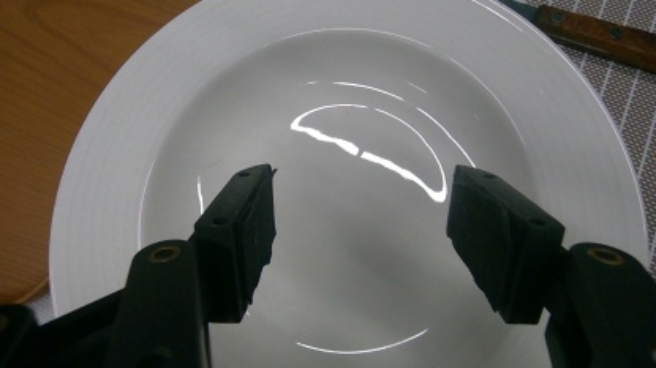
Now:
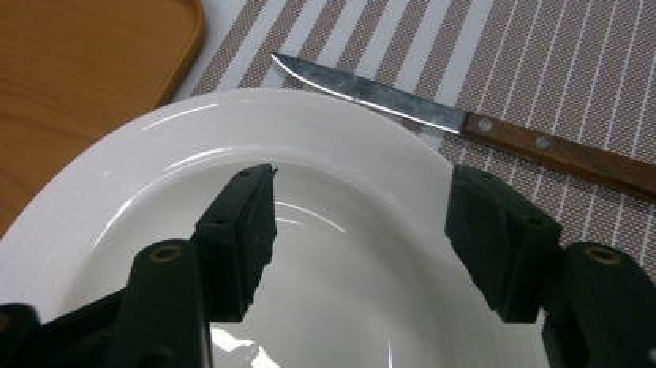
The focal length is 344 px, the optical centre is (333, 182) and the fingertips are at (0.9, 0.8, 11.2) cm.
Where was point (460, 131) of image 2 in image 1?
[534, 22]
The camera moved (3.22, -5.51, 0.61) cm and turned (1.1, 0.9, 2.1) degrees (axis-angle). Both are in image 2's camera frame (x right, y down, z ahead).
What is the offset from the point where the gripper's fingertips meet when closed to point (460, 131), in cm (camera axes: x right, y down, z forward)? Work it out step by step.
In image 1: (534, 22)
Lens distortion: small
Corrected for the turn = (534, 22) rotated by (-1.1, -0.9, -2.1) degrees = (519, 24)
Disparity in y = 24 − 131 = -107 px
Pixels from centre = 24 − 182 = -158 px
Depth = (focal length × move down − pixels from centre × move ahead) / disparity = (344 × (-5.51) − (-158) × 0.61) / (-107) = (-1895.44 − (-96.38)) / (-107) = -1799.06 / (-107) = 16.8 cm
Right of the camera = (x − centre x) × depth / focal length = (460 − 333) × 16.8 / 344 = 6.2 cm
Down from the camera = (y − centre y) × depth / focal length = (131 − 182) × 16.8 / 344 = -2.5 cm
Offset = (right, down, depth) − fingertips = (6.2, -2.5, 16.8) − (0.9, 0.8, 11.2) = (5.3, -3.3, 5.6) cm
Would closing now pinch that exact spot? no
